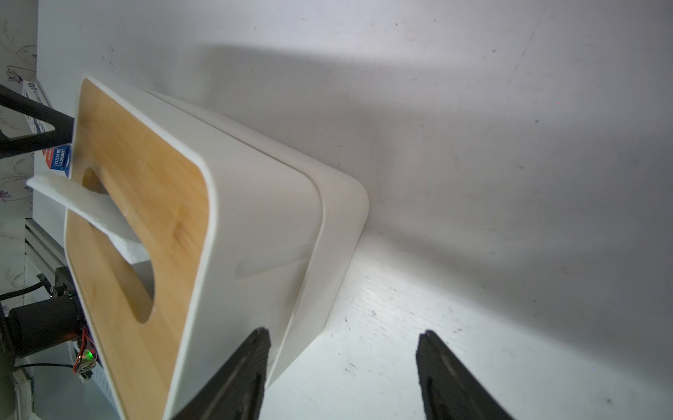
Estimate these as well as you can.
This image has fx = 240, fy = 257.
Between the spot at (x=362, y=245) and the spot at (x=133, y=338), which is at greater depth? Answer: The spot at (x=362, y=245) is the farther one.
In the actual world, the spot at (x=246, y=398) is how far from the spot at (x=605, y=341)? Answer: It's about 15.8 cm.
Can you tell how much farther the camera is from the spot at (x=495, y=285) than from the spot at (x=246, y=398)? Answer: Roughly 4.4 cm.
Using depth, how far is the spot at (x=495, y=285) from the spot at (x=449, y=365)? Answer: Approximately 7.6 cm.
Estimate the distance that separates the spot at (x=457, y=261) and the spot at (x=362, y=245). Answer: Estimated: 5.8 cm.
